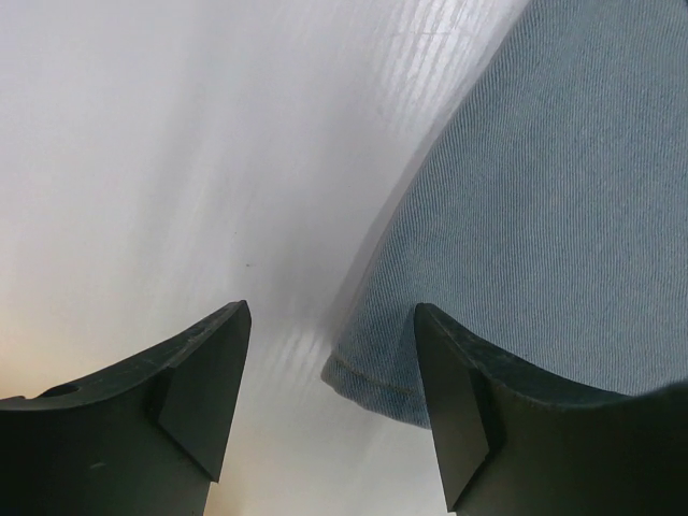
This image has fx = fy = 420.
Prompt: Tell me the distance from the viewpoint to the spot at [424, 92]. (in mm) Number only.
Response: 147

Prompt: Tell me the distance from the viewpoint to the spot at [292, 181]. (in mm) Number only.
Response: 158

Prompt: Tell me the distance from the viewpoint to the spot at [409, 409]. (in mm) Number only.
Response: 175

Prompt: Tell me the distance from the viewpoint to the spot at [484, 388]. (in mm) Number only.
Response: 77

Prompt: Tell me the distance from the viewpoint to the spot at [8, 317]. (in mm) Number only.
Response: 178

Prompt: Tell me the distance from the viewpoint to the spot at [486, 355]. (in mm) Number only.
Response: 93

